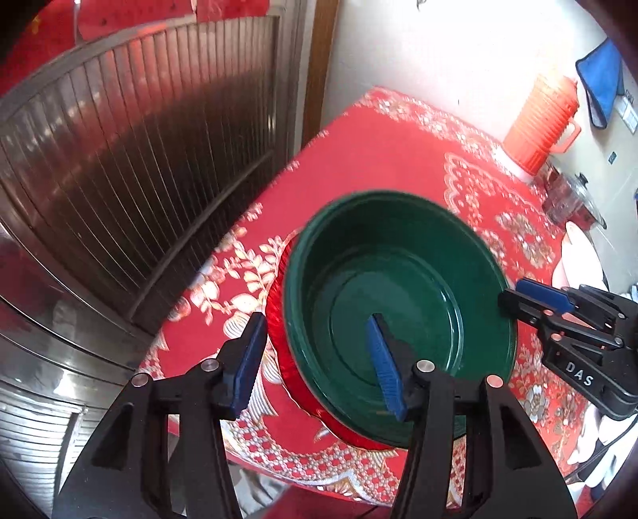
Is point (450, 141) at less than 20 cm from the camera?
nope
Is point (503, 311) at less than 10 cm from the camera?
nope
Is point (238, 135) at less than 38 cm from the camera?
nope
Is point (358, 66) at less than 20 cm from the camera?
nope
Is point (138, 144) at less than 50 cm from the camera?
yep
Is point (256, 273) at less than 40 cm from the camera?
yep
